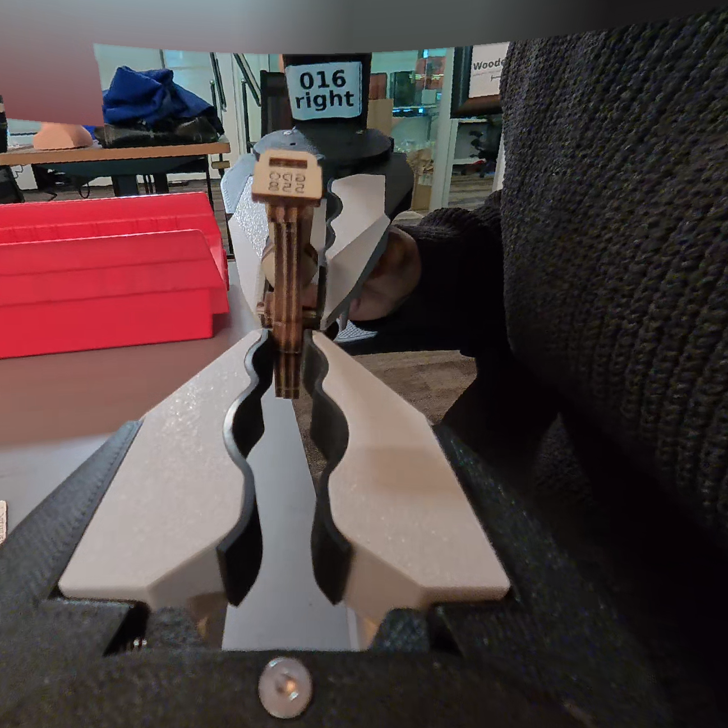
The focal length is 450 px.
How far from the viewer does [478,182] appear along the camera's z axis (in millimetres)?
4972

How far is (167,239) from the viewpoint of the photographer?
34.7 centimetres

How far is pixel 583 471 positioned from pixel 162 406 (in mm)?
186

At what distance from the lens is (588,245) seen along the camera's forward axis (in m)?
0.155

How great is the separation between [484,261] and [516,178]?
0.439 feet

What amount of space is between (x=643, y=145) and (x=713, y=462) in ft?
0.266

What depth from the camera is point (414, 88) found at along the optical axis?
507.9 cm

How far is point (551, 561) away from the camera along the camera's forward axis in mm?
73

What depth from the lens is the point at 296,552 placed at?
0.698 feet

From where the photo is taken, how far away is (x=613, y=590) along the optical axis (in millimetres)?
177

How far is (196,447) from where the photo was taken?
0.274 feet

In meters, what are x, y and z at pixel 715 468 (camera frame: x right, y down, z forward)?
(0.076, 0.024, 0.113)

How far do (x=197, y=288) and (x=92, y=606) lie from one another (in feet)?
1.173

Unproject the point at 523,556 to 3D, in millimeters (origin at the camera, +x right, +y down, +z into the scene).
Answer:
(23, 29, 72)

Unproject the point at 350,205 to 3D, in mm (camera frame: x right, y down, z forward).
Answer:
(-9, -70, 204)

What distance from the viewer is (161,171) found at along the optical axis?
1.538 metres

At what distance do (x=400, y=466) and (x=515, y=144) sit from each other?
7.10 inches

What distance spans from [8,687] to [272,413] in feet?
0.879
